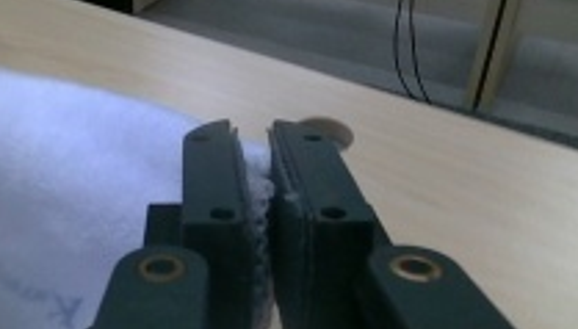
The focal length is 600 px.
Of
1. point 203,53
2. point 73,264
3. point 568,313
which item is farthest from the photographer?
point 203,53

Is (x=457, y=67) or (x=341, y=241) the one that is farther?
(x=457, y=67)

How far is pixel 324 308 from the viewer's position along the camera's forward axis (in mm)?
80

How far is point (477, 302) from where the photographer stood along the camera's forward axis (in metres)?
0.068

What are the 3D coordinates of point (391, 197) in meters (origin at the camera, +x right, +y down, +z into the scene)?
(0.069, 0.022, 0.434)

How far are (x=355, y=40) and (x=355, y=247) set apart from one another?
186.9cm

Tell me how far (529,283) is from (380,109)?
0.628 feet

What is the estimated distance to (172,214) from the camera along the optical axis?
0.290 ft

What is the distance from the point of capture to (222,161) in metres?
0.093

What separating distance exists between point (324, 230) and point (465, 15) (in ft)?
5.050

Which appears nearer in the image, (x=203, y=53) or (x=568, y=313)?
(x=568, y=313)

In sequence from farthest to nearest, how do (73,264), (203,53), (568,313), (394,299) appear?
(203,53) > (568,313) > (73,264) > (394,299)

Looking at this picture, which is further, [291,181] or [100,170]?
[100,170]

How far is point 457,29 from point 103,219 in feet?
6.156

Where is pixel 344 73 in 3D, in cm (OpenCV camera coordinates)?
(15.2, -26.3, 175.5)

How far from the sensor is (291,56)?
181.9 cm

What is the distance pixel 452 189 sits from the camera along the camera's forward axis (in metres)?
0.443

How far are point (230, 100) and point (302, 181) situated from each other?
1.442ft

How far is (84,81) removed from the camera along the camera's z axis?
0.543 m

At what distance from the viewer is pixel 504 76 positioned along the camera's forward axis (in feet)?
5.704

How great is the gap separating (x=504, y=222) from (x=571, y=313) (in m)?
0.072

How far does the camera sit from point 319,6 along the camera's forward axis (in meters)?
2.071

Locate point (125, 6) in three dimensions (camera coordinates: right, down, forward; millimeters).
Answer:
(-437, -423, 1551)
